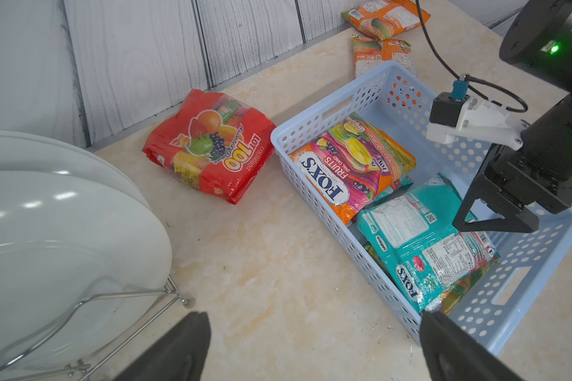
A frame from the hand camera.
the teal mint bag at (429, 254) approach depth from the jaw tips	5.8 inches.
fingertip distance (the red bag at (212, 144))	11.6 inches.
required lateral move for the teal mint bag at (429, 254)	Right.
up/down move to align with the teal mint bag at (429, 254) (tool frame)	Down 4.1 inches.
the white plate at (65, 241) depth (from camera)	6.7 inches.
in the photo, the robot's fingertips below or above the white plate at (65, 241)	Below.
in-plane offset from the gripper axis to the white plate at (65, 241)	Left 7.1 inches, then down 0.9 inches.
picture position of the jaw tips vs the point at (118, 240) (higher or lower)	Lower.
